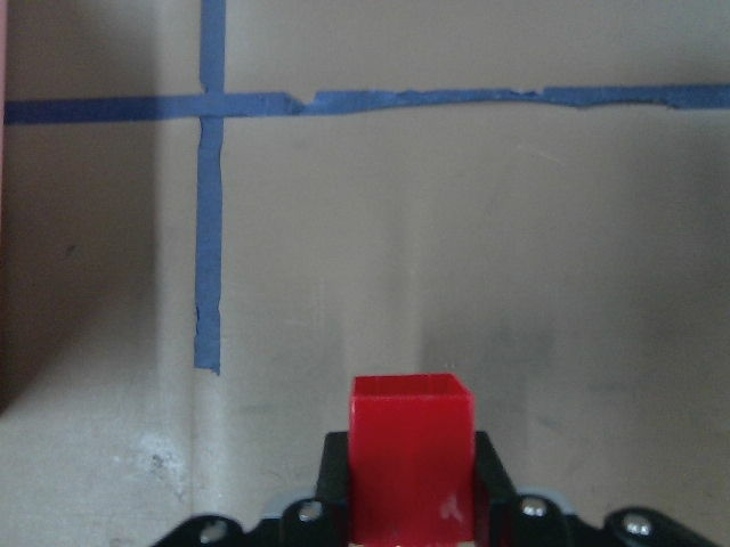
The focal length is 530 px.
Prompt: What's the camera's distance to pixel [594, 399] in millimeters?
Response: roughly 200 millimeters

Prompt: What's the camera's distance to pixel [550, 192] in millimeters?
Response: roughly 204 millimeters

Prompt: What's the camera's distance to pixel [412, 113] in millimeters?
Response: roughly 208 millimeters

